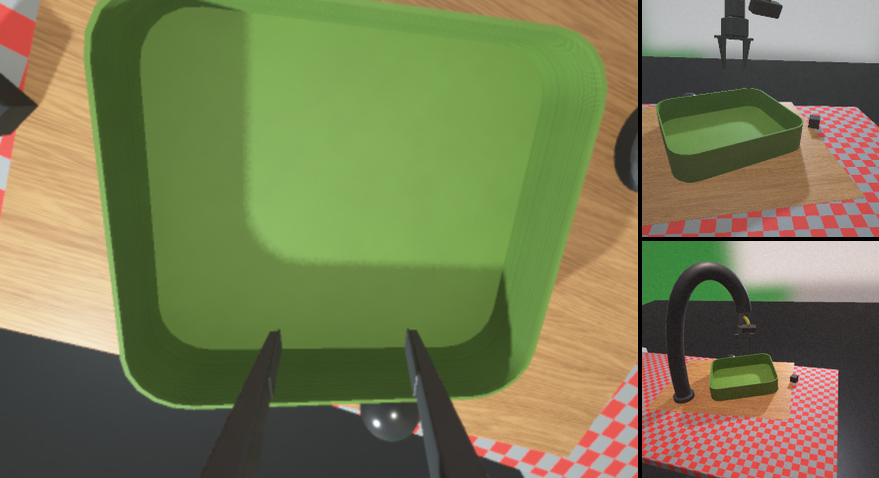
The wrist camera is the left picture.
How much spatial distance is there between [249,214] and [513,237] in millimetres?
224

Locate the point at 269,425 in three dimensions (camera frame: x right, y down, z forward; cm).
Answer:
(-17.2, 69.1, 144.5)

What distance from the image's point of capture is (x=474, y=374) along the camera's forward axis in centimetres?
31.4

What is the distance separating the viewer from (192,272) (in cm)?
30.8

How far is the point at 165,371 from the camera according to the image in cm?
29.8

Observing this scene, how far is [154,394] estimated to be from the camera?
0.911 feet

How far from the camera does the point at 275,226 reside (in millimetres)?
295

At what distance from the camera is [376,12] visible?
0.643ft

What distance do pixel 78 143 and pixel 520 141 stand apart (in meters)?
0.331

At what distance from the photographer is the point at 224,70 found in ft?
0.821

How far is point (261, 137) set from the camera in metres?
0.268

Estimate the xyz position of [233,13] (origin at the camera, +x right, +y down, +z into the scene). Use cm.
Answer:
(-5.6, -15.0, 23.7)

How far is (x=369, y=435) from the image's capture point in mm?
1492

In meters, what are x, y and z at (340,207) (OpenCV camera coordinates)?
(0.019, -0.027, 0.291)
